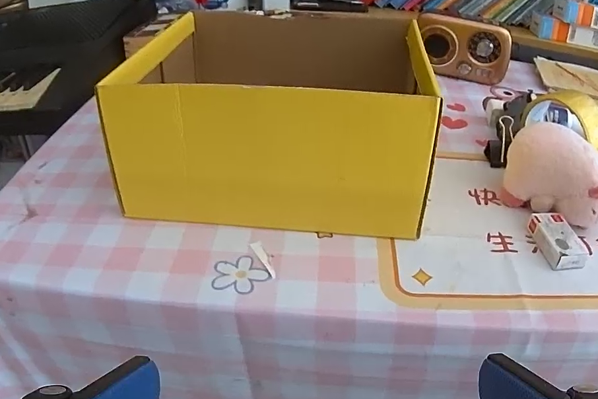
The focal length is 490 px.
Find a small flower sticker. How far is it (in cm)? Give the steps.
Position in the image: (240, 274)
Endpoints: (211, 282), (267, 269)
Span in the image = sqrt((267 - 211)**2 + (282 - 269)**2) = 57 px
Real span ~ 4.0 cm
Depth = focal length * real span / span in the image = 490 * 4.0 / 57 = 34.4 cm
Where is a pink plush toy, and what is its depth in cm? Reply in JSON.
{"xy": [556, 170], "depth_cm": 37.2}
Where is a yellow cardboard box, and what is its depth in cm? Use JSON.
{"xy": [299, 122], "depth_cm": 31.6}
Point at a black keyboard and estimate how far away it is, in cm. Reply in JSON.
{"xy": [9, 74], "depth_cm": 62.2}
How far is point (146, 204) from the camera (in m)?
0.373
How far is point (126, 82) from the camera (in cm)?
34.2
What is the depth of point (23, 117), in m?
0.548
